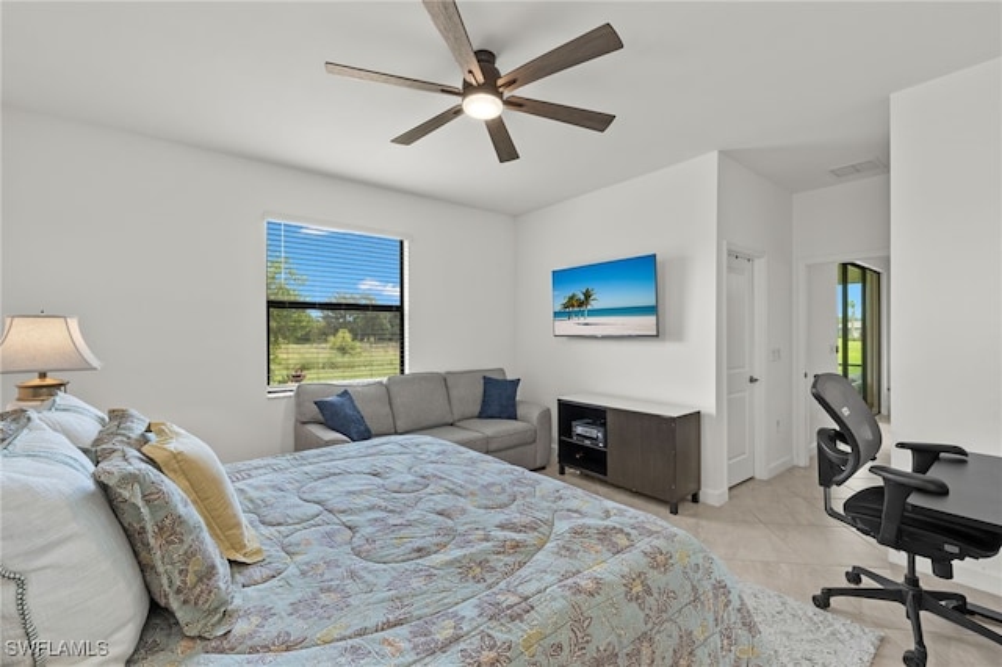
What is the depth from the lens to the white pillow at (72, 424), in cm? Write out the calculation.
Edges: (44, 402), (97, 436)
Physical size across the view ≈ 21.2 cm
Size in the image = sqrt((97 - 44)^2 + (436 - 402)^2) = 63 px
Focal length ≈ 450 px
Distance = focal length * physical size / size in the image = 450 * 21.2 / 63 = 151.4 cm
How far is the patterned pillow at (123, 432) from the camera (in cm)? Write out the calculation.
Edges: (94, 439), (147, 439)
Physical size across the view ≈ 17.1 cm
Size in the image = 147 - 94 = 53 px
Distance = focal length * physical size / size in the image = 450 * 17.1 / 53 = 145.2 cm
